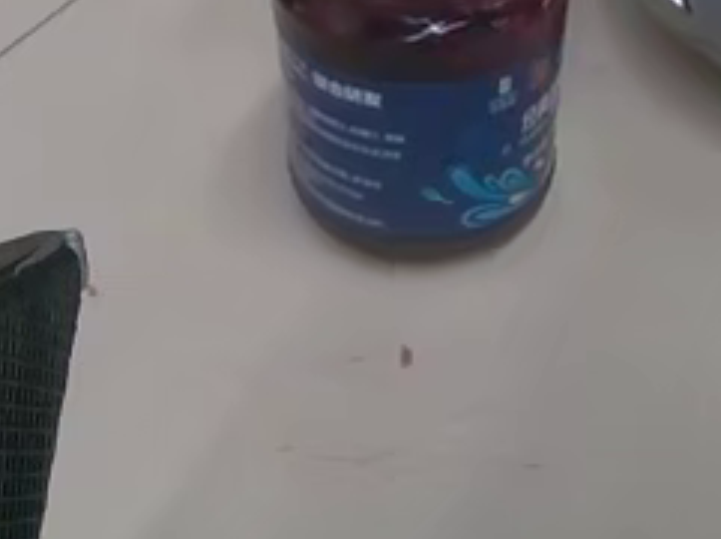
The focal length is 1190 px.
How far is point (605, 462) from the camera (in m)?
0.213
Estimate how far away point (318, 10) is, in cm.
21.7
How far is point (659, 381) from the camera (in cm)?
22.6
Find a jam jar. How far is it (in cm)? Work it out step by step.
Location: (417, 25)
Edge pixels: (279, 25), (563, 25)
Apparent span = 563 − 279 = 284 px
Real span ≈ 5.4 cm
Distance = focal length × real span / apparent span = 1190 × 5.4 / 284 = 22.6 cm
